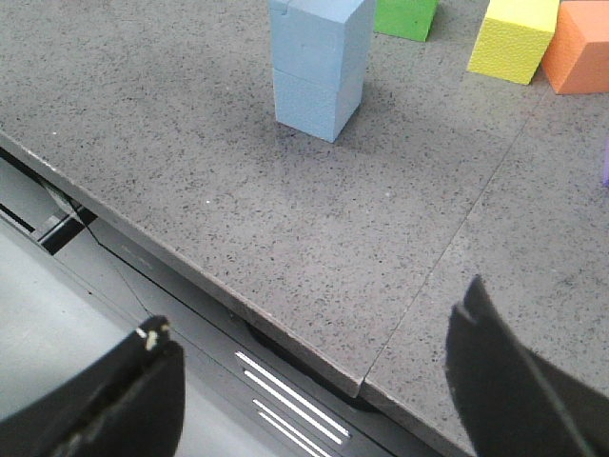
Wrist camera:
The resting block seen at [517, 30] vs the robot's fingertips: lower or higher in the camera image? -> higher
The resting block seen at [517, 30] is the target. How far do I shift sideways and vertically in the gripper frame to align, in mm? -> 187 right, 79 up
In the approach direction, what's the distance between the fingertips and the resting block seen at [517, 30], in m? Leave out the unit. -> 0.358
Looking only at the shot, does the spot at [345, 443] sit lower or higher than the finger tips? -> lower
